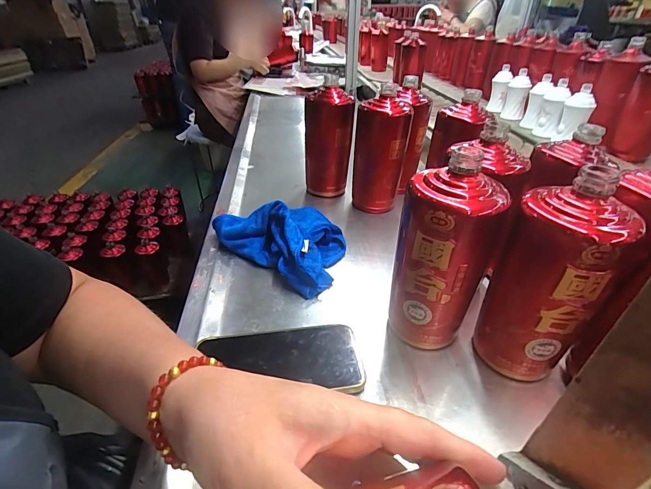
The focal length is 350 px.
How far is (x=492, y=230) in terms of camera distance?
0.28 m

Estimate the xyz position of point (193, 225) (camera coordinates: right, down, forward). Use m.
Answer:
(-0.661, -0.094, 1.741)

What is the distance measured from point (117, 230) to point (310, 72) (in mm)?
1077

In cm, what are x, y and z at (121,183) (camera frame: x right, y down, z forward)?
(-124.5, -37.0, 212.3)

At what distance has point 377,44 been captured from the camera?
1612 millimetres

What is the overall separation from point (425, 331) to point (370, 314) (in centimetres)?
15.5

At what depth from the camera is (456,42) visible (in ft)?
4.28

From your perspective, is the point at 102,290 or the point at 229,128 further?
the point at 229,128

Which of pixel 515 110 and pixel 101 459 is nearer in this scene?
pixel 101 459

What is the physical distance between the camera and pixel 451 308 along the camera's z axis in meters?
0.32

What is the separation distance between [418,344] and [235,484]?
266 mm

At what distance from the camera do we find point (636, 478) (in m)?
0.13

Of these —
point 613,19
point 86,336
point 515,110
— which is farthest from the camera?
point 613,19

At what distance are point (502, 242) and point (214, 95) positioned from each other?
1450 millimetres

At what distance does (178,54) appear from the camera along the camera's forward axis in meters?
1.48

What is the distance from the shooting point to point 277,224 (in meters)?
0.47

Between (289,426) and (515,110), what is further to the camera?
(515,110)

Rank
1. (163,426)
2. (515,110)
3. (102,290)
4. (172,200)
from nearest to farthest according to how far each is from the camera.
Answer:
(163,426), (102,290), (515,110), (172,200)

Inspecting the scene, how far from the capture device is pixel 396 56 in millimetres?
1666

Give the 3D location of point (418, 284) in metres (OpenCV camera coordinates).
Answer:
(0.085, 0.037, 0.318)

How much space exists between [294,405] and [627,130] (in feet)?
2.95

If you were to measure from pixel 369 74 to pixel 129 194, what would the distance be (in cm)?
116.5

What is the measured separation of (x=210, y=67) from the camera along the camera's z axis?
131.4 cm
